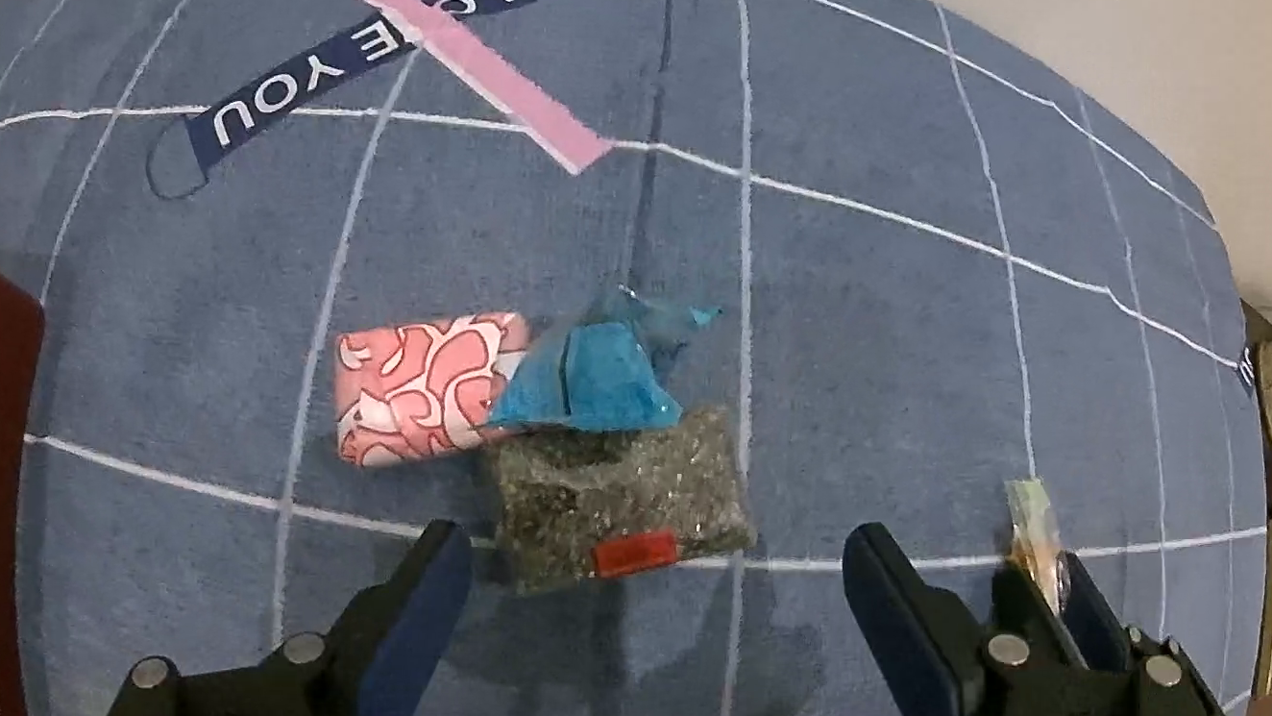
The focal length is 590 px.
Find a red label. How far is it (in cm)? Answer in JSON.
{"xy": [630, 553], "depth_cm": 12.8}
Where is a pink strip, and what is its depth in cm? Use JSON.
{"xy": [423, 24], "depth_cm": 18.2}
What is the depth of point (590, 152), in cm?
18.2
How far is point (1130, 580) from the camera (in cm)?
19.8
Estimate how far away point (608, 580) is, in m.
0.149
